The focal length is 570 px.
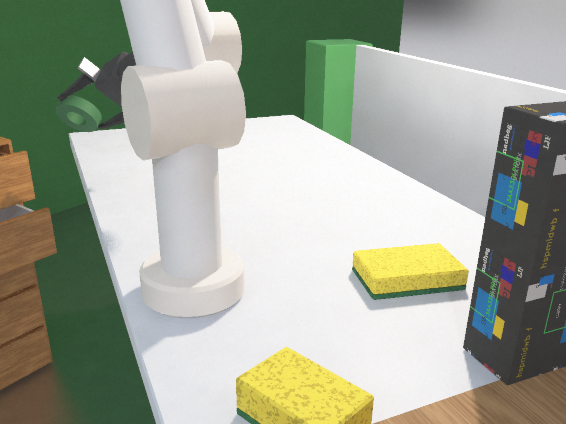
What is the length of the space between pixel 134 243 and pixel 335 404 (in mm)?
407

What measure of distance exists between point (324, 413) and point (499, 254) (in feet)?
0.640

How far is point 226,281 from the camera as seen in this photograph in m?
0.572

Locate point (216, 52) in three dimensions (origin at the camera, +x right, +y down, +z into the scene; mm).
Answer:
(-81, -195, 711)

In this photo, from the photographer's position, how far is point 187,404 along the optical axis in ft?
1.491

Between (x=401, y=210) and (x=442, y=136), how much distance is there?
380mm

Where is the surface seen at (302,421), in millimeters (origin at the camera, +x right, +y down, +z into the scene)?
(13, 144, 388)

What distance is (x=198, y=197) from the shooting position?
545 mm

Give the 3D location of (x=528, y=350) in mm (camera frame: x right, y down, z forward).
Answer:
(205, 115, 469)

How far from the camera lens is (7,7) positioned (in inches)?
88.07

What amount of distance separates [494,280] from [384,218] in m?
0.343

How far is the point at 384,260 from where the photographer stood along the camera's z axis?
63.6 centimetres

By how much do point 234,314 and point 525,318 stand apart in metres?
0.274

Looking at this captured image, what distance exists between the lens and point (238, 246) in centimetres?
72.3

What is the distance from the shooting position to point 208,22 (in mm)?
684

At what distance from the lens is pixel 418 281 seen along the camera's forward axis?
608 mm

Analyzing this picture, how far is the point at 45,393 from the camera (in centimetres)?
149.0

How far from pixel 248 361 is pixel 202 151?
196 millimetres
